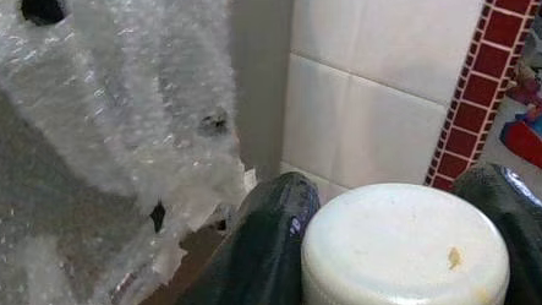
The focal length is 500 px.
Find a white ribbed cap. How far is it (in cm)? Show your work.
Position in the image: (406, 263)
Edges: (304, 286), (505, 286)
Span in pixels = 505 − 304 = 201 px
Real span ≈ 2.6 cm
Depth = focal length × real span ÷ span in pixels = 500 × 2.6 ÷ 201 = 6.5 cm
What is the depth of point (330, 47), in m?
0.83
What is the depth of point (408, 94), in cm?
82.1
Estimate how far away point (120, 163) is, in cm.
32.7
